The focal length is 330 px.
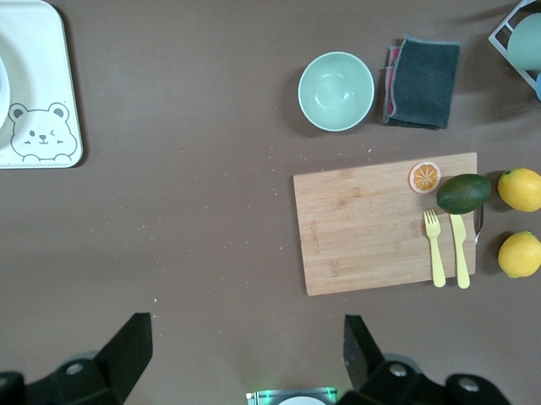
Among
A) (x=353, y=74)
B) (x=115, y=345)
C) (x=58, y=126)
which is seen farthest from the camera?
(x=58, y=126)

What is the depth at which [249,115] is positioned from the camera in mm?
574

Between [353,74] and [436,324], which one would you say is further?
[436,324]

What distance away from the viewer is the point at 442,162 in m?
0.581

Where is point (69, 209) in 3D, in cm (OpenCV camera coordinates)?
(-38.1, 1.1, 60.9)

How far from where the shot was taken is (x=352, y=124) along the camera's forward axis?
1.733 feet

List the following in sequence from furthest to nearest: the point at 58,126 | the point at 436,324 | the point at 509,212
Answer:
the point at 436,324, the point at 509,212, the point at 58,126

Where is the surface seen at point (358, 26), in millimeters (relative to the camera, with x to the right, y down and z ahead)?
(144, -297, 543)

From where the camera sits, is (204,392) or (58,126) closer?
(58,126)

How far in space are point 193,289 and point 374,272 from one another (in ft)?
1.171

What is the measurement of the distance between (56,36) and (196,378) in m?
0.699

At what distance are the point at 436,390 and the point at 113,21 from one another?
2.130ft

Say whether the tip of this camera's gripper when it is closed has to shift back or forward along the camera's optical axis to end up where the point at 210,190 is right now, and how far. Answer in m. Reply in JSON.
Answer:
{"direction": "forward", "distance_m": 0.440}

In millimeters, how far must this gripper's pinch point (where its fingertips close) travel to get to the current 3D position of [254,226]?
456

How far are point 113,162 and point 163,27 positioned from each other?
24.9cm

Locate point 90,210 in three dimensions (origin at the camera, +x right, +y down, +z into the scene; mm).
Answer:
(-343, 12, 610)

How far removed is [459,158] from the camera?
0.580 m

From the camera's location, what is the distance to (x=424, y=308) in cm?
65.8

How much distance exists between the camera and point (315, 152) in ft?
1.930

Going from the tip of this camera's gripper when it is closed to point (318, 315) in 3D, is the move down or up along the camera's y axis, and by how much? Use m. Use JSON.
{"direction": "down", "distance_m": 0.166}

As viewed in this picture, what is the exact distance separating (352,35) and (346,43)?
1.7 cm

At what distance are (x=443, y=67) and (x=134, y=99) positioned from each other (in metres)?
0.529

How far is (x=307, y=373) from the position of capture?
693 millimetres

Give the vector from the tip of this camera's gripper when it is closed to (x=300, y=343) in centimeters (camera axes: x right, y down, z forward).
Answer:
(6.9, 23.1, 51.3)

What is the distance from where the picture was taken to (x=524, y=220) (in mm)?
617

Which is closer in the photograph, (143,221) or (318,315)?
(143,221)

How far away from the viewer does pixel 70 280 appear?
64.1cm
